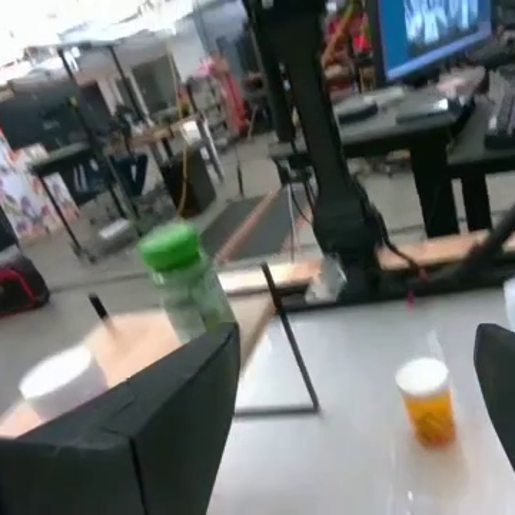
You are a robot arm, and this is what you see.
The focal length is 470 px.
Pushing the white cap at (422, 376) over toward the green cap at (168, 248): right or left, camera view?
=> left
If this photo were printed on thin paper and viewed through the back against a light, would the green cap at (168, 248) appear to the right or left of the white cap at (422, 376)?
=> right
